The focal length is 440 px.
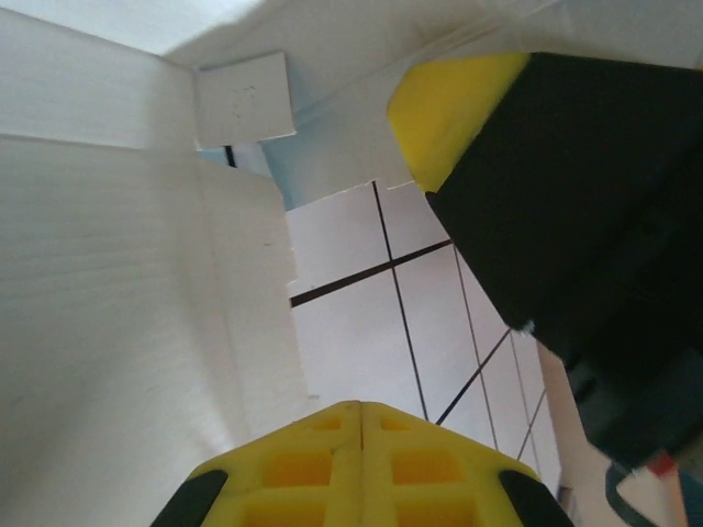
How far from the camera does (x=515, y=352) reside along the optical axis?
41.8cm

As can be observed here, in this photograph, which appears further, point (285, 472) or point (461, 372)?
point (461, 372)

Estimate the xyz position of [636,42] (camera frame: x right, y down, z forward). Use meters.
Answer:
(0.054, -0.042, 0.081)

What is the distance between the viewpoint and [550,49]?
8.8cm

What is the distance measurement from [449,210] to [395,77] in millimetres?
47

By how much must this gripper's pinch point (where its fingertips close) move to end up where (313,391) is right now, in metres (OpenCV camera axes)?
(-0.016, 0.016, 0.079)

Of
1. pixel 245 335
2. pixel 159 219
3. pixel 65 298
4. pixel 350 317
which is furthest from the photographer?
pixel 350 317

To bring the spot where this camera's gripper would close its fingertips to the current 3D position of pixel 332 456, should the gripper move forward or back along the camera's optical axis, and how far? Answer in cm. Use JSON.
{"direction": "back", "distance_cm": 2.5}

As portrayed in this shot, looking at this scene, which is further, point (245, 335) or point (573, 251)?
point (245, 335)

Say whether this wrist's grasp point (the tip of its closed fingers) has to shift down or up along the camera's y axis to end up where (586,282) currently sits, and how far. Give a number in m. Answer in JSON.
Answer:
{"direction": "up", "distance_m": 0.031}

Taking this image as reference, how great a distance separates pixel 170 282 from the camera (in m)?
0.13

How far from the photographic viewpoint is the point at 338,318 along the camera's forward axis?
0.19 meters

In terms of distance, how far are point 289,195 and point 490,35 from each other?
93mm

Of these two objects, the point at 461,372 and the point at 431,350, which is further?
the point at 461,372

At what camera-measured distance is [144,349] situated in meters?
0.12

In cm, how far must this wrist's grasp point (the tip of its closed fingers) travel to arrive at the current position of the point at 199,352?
6.2

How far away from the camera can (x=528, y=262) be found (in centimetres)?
8.7

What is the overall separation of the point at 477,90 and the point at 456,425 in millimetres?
242

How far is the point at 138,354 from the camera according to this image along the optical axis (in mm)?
117

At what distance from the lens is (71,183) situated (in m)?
0.11

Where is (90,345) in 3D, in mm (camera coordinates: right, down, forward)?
(-65, 20, 108)

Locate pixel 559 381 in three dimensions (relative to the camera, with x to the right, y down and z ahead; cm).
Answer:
(24.7, 13.6, 50.6)

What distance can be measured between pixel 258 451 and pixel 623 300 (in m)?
0.07

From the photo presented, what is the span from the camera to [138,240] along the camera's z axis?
0.401 feet

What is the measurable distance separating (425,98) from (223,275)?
85mm

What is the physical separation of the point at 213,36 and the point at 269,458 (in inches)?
4.66

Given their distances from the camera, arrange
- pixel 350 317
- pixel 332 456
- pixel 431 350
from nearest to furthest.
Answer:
pixel 332 456
pixel 350 317
pixel 431 350
